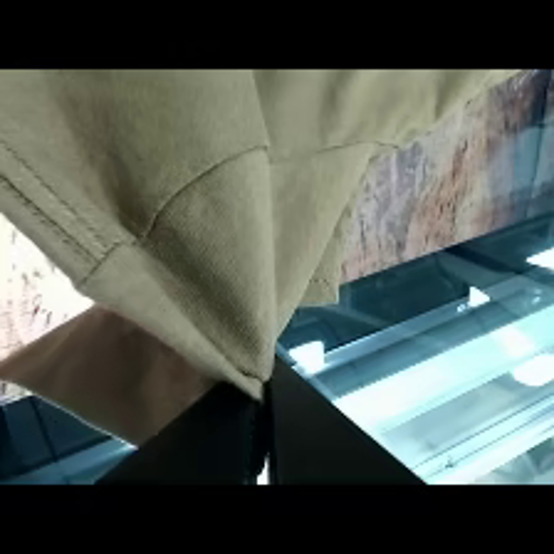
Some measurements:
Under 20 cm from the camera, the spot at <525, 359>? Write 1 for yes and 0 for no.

0

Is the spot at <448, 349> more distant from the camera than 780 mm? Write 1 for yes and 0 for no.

0

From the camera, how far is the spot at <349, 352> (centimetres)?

35.0 cm

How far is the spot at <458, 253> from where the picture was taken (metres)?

0.357 m

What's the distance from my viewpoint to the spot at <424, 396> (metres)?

0.389 m

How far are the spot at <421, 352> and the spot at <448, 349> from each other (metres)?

0.022 m

